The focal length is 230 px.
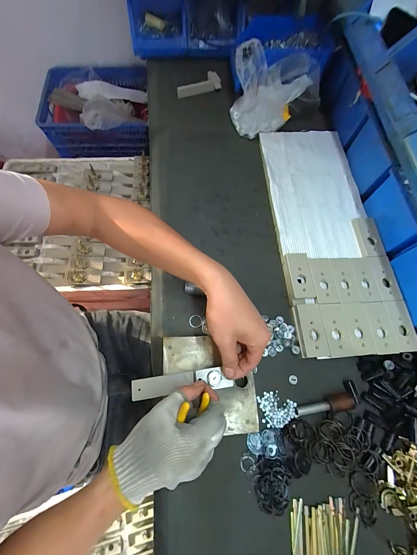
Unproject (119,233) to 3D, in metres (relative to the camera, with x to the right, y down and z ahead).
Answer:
(-0.131, -0.064, 0.346)

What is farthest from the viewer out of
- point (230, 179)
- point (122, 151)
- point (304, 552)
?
point (122, 151)

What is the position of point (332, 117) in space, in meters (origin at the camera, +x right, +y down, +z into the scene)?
(0.332, -0.427, 0.625)

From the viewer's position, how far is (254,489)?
348 mm

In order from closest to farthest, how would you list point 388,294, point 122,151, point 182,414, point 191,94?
1. point 182,414
2. point 388,294
3. point 191,94
4. point 122,151

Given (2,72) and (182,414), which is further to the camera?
(2,72)

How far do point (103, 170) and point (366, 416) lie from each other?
0.964 m

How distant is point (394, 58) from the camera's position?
16.70 inches

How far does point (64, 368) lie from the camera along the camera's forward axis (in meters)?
0.378

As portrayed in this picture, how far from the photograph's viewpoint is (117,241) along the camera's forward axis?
14.05 inches

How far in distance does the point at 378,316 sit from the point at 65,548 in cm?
55.7

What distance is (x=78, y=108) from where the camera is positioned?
1005 mm

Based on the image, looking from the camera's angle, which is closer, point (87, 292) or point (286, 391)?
point (286, 391)

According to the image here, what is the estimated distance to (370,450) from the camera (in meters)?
0.364

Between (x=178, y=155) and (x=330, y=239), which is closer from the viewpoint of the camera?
(x=330, y=239)

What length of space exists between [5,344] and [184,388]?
0.215 metres

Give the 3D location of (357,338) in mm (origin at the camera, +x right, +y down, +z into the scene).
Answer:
(266, 110, 418)

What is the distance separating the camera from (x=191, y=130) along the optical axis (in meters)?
0.625

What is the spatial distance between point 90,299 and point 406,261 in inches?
31.96

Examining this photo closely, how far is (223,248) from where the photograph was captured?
0.504 m

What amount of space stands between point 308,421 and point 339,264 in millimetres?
294

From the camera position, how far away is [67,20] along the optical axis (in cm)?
84.1

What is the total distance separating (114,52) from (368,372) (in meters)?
1.302
